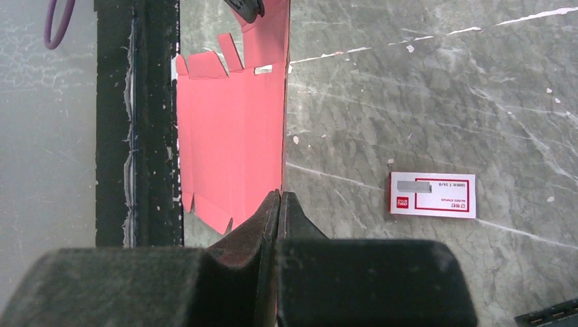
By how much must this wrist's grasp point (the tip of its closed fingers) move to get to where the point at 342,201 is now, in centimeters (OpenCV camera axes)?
(5.2, 1.9, 13.6)

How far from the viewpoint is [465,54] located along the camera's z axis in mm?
273

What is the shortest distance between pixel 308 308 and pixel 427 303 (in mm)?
12

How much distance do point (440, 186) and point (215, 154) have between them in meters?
0.199

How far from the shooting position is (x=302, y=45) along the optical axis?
31.4 centimetres

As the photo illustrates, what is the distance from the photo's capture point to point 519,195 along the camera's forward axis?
24.9 centimetres

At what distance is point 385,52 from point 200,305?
0.996 feet

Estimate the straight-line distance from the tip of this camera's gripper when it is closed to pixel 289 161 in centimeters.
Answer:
15.5

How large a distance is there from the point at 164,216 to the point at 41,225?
7.08 inches

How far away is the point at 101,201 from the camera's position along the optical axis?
35.0 cm

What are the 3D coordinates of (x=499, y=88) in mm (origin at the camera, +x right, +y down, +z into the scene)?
(184, -66, 262)

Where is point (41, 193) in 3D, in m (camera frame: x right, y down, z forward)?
(-0.325, 0.041, 0.376)

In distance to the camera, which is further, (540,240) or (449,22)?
(449,22)

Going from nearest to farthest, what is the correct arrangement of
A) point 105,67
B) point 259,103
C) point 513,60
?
1. point 259,103
2. point 513,60
3. point 105,67

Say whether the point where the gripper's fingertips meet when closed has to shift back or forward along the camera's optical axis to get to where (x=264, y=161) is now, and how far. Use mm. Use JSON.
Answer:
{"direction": "forward", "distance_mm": 39}

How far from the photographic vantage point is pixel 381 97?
28.7 cm

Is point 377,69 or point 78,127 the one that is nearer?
point 377,69

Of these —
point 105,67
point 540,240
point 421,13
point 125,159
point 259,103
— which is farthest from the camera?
point 105,67

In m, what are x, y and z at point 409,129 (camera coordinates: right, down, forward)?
(0.109, -0.030, 0.277)

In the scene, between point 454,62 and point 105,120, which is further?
point 105,120

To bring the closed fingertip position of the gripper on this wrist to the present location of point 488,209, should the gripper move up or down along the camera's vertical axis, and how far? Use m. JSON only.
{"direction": "down", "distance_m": 0.022}

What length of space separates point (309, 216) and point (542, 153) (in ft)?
0.689

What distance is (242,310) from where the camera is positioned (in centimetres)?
5.5

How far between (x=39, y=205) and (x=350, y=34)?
434mm

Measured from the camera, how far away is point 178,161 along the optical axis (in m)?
0.333

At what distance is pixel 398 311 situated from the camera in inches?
1.16

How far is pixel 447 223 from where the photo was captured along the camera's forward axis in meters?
0.260
